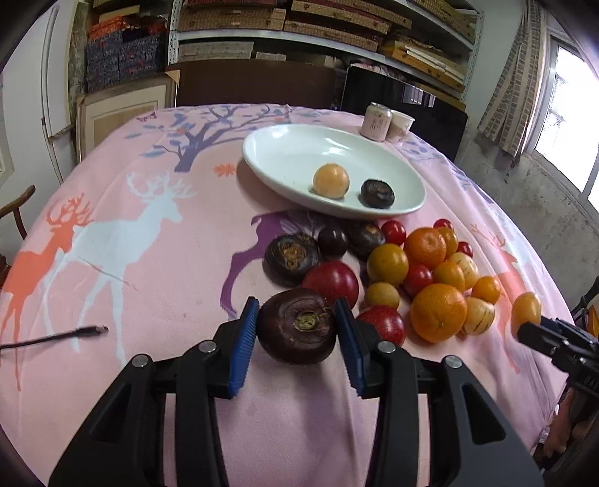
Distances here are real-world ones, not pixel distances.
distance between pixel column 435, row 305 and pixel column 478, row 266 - 16.3 centimeters
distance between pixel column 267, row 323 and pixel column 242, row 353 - 2.6 centimeters
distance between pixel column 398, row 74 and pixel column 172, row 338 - 168.8 centimeters
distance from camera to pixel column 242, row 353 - 8.1 centimeters
